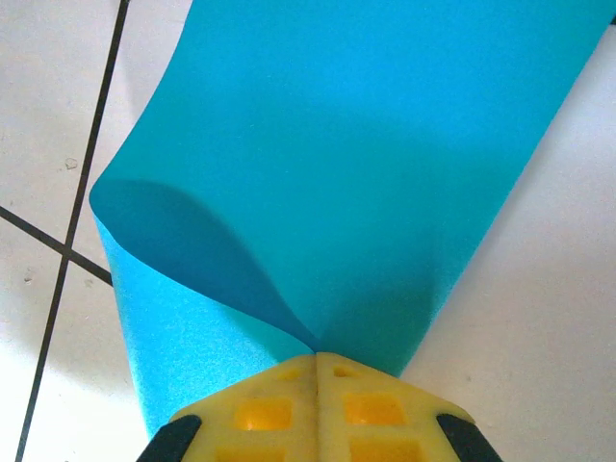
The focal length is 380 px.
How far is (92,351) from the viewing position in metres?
0.130

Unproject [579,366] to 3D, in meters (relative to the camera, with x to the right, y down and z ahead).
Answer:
(0.053, 0.025, 0.073)

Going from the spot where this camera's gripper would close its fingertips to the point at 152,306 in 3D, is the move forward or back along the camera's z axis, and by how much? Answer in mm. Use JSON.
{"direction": "forward", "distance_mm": 20}

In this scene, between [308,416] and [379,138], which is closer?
[308,416]

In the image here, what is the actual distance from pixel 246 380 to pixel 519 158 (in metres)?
0.070

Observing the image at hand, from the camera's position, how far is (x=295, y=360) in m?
0.085

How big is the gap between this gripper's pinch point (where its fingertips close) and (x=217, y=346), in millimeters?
29

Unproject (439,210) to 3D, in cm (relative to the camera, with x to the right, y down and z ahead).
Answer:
(2.8, -0.5, 8.1)

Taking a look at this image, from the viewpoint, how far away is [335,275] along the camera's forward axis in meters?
0.091

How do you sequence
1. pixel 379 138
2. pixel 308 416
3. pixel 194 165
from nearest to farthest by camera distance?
pixel 308 416
pixel 379 138
pixel 194 165

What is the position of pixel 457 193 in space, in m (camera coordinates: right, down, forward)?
(0.031, -0.009, 0.080)

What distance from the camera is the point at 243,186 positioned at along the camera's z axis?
10.1cm

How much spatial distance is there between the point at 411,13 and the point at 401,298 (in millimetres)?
62

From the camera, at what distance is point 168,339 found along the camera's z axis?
11.1 centimetres

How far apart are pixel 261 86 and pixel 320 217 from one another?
0.122ft

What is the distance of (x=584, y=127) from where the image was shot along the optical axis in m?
0.071

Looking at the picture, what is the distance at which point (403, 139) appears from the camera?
3.25 inches

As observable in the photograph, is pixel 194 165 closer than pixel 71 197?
Yes

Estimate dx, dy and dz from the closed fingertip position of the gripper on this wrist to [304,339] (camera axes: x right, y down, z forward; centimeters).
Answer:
(-0.3, -0.9, 0.1)

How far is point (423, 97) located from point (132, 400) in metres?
0.124

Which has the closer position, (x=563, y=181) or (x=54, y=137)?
(x=563, y=181)

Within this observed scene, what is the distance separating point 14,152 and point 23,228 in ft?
0.097

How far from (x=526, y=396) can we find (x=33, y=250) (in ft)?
0.540

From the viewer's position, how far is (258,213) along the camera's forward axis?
0.325 feet

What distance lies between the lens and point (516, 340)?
0.077 meters

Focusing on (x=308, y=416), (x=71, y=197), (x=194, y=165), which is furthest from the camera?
(x=71, y=197)

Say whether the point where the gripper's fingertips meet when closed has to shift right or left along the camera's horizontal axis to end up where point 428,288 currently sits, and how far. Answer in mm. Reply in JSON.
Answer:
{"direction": "right", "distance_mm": 24}
